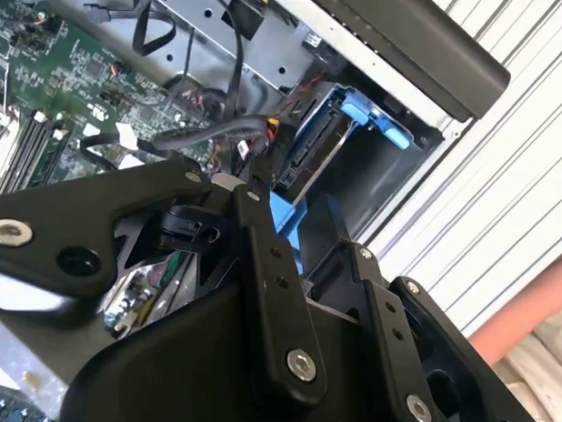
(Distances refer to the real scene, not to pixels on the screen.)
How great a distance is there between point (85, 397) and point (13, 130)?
37.6cm

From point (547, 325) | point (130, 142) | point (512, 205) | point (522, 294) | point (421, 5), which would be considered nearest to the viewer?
point (421, 5)

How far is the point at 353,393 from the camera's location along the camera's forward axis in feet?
0.24

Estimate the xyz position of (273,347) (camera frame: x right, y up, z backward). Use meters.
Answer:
(-0.001, -0.025, -0.065)

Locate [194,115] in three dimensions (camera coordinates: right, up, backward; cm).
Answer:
(-8.1, 8.9, -33.3)

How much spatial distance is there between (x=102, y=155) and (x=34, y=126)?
6.1cm

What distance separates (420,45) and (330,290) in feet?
0.46

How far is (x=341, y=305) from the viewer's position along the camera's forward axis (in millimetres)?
108

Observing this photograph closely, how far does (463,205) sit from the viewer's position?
0.40 meters

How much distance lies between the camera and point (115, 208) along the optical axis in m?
0.08

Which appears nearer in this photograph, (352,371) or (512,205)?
(352,371)

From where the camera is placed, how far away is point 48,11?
29.9 centimetres

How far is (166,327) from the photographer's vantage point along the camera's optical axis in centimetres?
6.7

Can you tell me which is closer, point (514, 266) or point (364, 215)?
point (364, 215)

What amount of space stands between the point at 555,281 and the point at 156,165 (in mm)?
646

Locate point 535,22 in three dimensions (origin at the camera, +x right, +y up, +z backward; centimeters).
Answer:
(24.1, 17.9, -34.0)

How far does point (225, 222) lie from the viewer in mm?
106

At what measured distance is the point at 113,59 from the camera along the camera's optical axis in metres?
0.32

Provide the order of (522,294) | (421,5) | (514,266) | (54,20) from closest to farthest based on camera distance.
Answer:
1. (421,5)
2. (54,20)
3. (514,266)
4. (522,294)

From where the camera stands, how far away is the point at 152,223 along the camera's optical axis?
0.315 ft

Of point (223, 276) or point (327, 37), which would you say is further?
point (327, 37)

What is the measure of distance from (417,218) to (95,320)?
1.285ft
